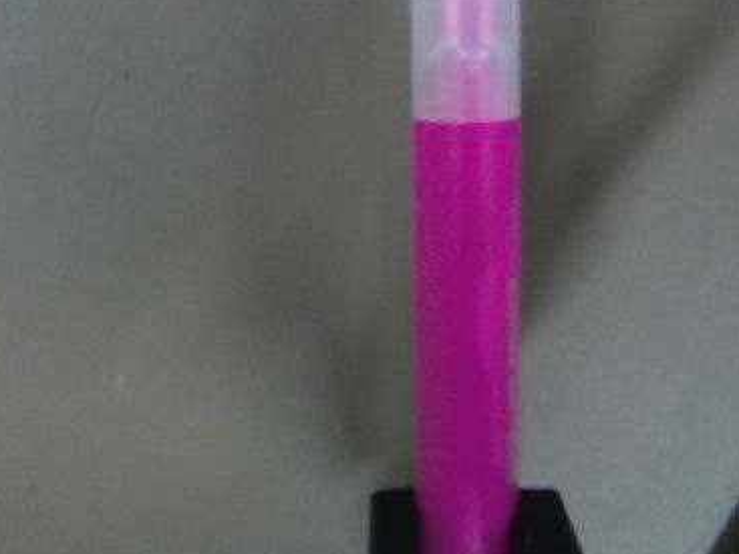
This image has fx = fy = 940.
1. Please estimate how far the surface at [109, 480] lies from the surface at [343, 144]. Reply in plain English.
The surface at [343, 144] lies at a distance from the surface at [109, 480] of about 7.7 cm.
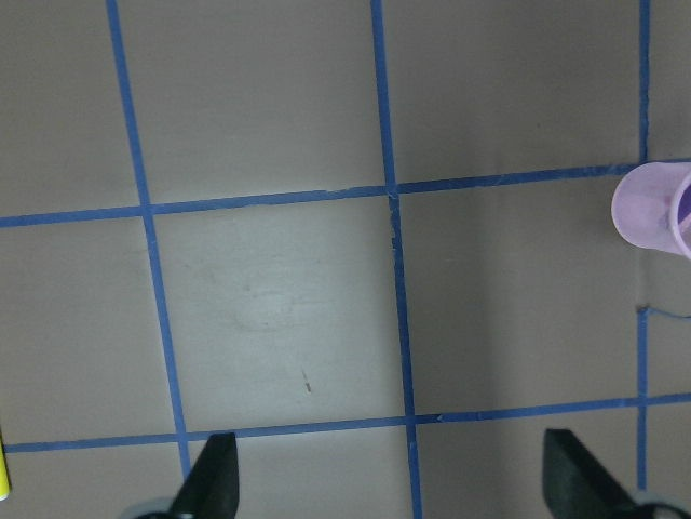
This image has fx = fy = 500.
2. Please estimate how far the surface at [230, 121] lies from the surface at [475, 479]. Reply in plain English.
The surface at [475, 479] lies at a distance from the surface at [230, 121] of about 44.4 cm.
